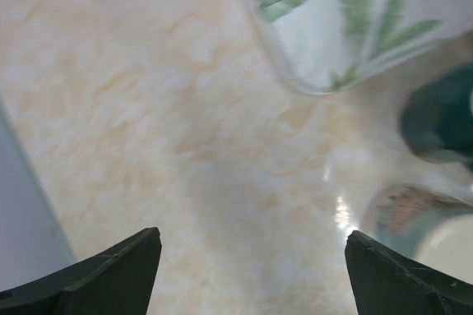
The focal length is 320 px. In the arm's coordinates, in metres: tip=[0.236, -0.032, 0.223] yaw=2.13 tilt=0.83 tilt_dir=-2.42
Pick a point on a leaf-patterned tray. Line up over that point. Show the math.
Leaf-patterned tray: pixel (329, 44)
Where the gripper would land: (287, 205)
Offset right in the image ≈ 0.044 m
Offset up in the image ≈ 0.165 m
Image right, in the arm's axes = (cos(yaw), sin(yaw)) = (cos(2.13), sin(2.13)) = (-0.531, 0.848)
Image up, in the arm's axes = (-sin(yaw), cos(yaw)) = (-0.848, -0.531)
Move = offset right × image right + offset up × image up = 0.044 × (-0.531, 0.848) + 0.165 × (-0.848, -0.531) = (-0.163, -0.050) m
Goal = tip + move = (0.236, -0.032) + (-0.163, -0.050) = (0.073, -0.082) m
Length of the move = √((-0.163)² + (-0.050)²) = 0.170 m
Lined up before moving (within 0.02 m)? 0.170 ≥ 0.02, so no
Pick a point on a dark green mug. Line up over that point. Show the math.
Dark green mug: pixel (455, 117)
Where the gripper would land: (287, 205)
Offset right in the image ≈ 0.127 m
Offset up in the image ≈ 0.071 m
Image right, in the arm's axes = (cos(yaw), sin(yaw)) = (cos(2.13), sin(2.13)) = (-0.531, 0.848)
Image up, in the arm's axes = (-sin(yaw), cos(yaw)) = (-0.848, -0.531)
Move = offset right × image right + offset up × image up = 0.127 × (-0.531, 0.848) + 0.071 × (-0.848, -0.531) = (-0.128, 0.070) m
Goal = tip + move = (0.236, -0.032) + (-0.128, 0.070) = (0.108, 0.038) m
Length of the move = √((-0.128)² + 0.070²) = 0.146 m
Lined up before moving (within 0.02 m)? 0.146 ≥ 0.02, so no
